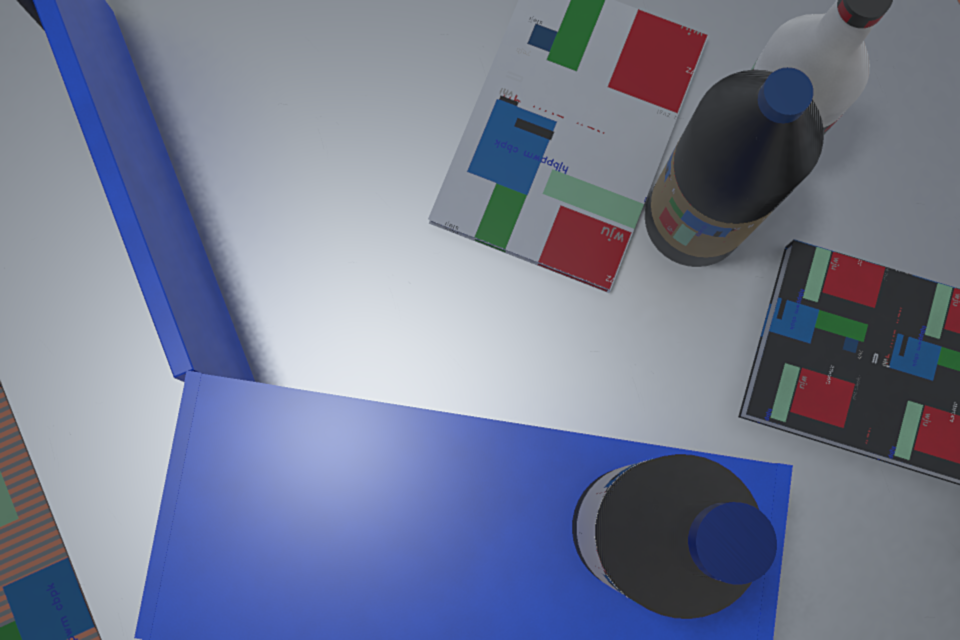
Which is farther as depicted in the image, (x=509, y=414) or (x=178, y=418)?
(x=509, y=414)

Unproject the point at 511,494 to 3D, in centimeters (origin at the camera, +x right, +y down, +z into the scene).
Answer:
(2.0, 11.0, 73.3)

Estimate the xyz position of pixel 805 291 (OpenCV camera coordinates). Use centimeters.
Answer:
(27.0, -2.4, 96.9)

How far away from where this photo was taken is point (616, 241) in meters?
0.99

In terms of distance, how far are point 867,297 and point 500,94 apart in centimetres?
35.4

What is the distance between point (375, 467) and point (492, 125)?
385 millimetres

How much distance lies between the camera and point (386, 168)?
3.339 feet

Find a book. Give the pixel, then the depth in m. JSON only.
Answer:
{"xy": [569, 135], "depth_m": 1.006}

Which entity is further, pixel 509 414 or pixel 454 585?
pixel 509 414

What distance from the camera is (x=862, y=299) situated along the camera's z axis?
968 mm

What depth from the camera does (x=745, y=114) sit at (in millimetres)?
735

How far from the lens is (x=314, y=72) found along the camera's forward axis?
103.2 cm

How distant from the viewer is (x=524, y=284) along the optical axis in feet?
3.29

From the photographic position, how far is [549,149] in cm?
100.5

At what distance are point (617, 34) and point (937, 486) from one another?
18.53 inches

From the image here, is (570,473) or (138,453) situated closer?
(570,473)

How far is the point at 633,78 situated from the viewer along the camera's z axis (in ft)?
3.33

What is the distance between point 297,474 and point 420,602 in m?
0.11
